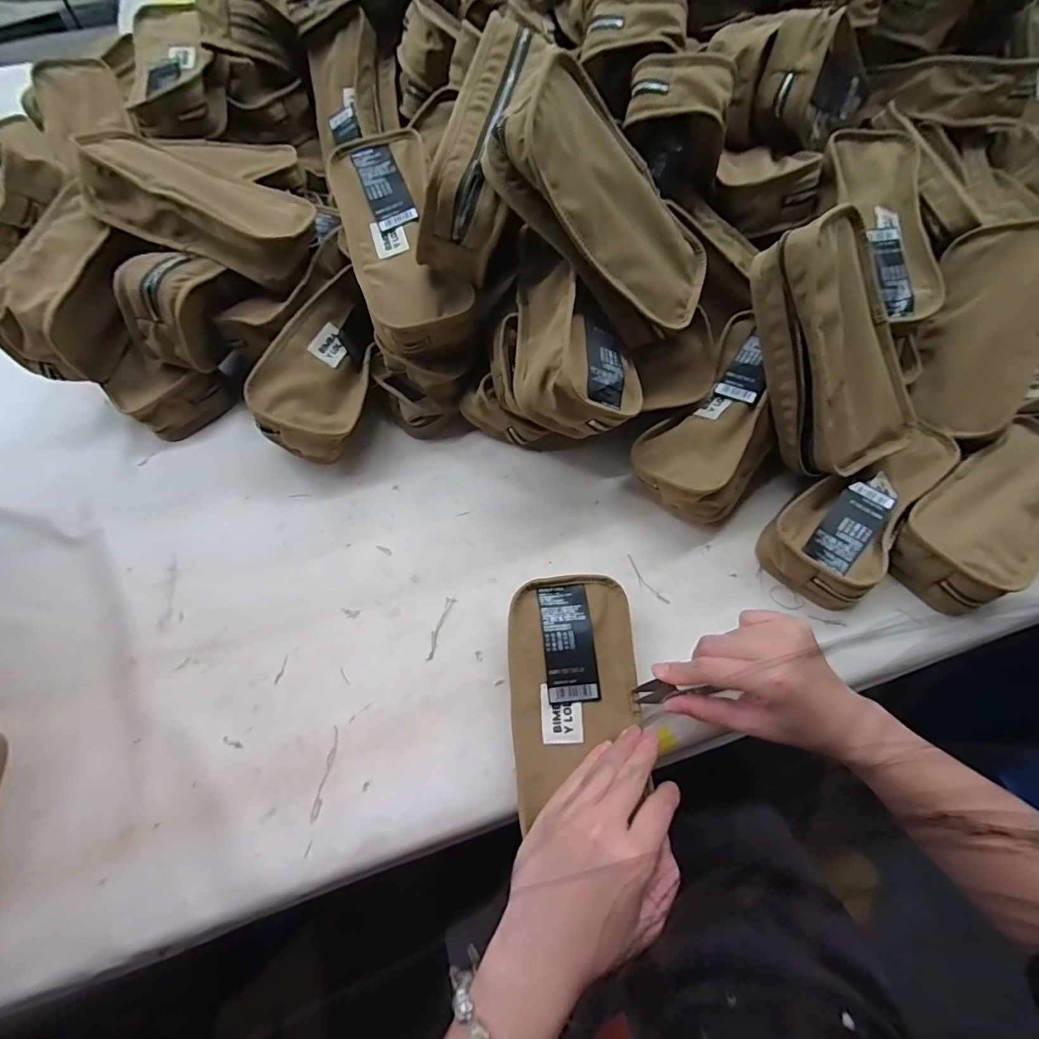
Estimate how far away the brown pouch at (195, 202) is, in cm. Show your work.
Endpoints: (81, 190), (316, 210)
Physical size ≈ 21.5 cm
Apparent size = √((316 − 81)² + (210 − 190)²) = 236 px
Focal length ≈ 490 px
Distance = focal length × physical size ÷ apparent size = 490 × 21.5 ÷ 236 = 44.6 cm
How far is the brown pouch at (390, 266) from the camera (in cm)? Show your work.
Endpoints: (365, 138), (440, 363)
Physical size ≈ 20.7 cm
Apparent size = √((440 − 365)² + (363 − 138)²) = 237 px
Distance = focal length × physical size ÷ apparent size = 490 × 20.7 ÷ 237 = 42.8 cm
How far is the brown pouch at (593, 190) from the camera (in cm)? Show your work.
Endpoints: (519, 76), (688, 327)
Physical size ≈ 21.9 cm
Apparent size = √((688 − 519)² + (327 − 76)²) = 303 px
Distance = focal length × physical size ÷ apparent size = 490 × 21.9 ÷ 303 = 35.4 cm
